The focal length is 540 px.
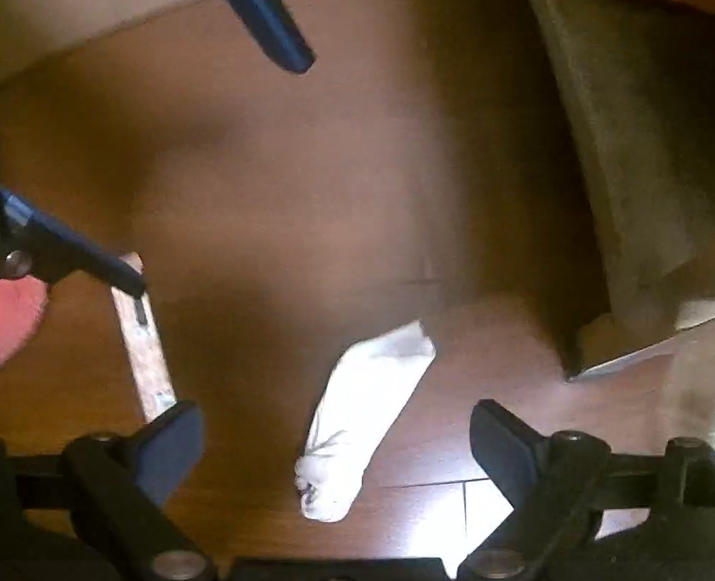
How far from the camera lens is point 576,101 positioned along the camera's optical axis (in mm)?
338

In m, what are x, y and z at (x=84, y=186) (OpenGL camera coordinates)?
(-0.244, 0.093, -0.429)

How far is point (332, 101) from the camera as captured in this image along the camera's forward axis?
1.457 ft

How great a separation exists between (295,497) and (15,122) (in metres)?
0.453

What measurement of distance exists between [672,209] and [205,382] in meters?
0.345

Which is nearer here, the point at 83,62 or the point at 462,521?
the point at 462,521

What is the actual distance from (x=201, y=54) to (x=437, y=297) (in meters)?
0.316

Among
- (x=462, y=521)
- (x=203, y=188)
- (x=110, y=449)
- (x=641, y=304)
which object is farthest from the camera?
(x=203, y=188)

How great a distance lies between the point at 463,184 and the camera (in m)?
0.424

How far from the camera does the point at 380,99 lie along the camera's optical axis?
1.459 ft

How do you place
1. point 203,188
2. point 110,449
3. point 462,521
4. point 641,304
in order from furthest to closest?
1. point 203,188
2. point 462,521
3. point 641,304
4. point 110,449

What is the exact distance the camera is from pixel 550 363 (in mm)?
388

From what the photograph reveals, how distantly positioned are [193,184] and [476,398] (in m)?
0.283

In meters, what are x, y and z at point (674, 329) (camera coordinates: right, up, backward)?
(0.173, -0.022, -0.254)

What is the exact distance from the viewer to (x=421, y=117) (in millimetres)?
440

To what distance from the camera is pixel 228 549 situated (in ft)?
1.169

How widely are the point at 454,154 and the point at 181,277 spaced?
24.4 cm

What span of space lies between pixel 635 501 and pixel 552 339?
326mm

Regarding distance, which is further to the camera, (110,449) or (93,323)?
(93,323)

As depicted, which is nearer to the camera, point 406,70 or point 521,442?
point 521,442

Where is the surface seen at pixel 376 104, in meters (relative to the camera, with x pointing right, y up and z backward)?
(0.017, 0.161, -0.443)

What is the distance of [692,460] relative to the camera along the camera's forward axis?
8.0 centimetres

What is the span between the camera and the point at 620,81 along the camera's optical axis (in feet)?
1.028
